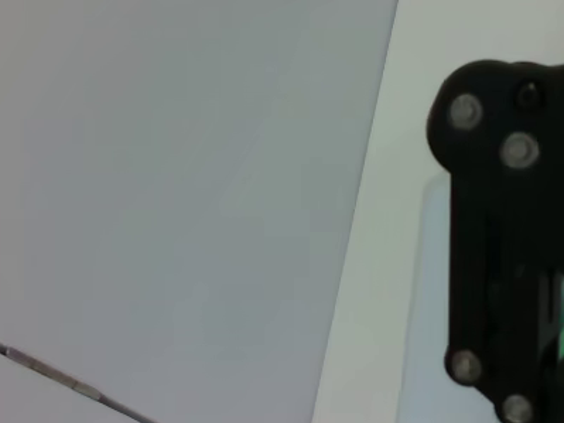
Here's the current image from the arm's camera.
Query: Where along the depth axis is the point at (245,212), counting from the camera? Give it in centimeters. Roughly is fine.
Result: approx. 49 cm
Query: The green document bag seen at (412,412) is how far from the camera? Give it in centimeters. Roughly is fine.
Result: approx. 41 cm
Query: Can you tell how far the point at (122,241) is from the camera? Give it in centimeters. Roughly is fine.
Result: approx. 43 cm
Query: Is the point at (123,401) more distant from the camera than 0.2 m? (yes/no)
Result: yes
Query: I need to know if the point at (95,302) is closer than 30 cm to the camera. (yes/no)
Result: no
